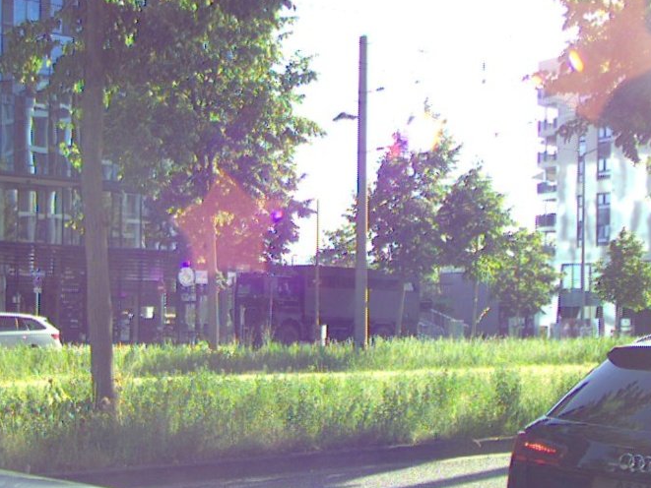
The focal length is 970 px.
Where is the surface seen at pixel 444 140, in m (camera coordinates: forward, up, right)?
(47.22, 4.52, 5.11)

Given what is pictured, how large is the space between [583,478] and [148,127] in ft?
57.5

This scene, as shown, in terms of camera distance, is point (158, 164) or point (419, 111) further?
point (419, 111)

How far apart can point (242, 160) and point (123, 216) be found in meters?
34.5

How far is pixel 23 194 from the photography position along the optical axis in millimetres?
53188

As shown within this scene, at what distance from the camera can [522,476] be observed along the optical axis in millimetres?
5142

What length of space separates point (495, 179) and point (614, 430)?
26.9 meters

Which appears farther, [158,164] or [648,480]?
[158,164]

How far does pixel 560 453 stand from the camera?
4.85 metres

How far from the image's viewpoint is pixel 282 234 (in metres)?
40.6

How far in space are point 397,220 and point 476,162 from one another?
1358 cm

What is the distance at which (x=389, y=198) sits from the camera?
1866 inches

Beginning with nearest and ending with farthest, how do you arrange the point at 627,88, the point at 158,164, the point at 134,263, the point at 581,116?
1. the point at 627,88
2. the point at 581,116
3. the point at 158,164
4. the point at 134,263

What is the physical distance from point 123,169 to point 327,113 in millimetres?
8393

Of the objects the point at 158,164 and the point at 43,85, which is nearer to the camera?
the point at 43,85

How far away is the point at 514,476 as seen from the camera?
518 cm

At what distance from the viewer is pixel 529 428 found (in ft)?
17.0

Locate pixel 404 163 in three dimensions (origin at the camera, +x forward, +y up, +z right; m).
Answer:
(47.61, 3.57, 3.37)

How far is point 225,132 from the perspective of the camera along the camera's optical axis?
23.2 metres

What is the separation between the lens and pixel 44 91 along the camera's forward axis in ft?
27.6

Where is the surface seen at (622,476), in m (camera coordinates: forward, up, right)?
(4.67, -0.99, 1.26)

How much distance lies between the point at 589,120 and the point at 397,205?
2962 centimetres

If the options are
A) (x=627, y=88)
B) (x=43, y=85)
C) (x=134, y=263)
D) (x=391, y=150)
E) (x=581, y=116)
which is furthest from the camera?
(x=134, y=263)
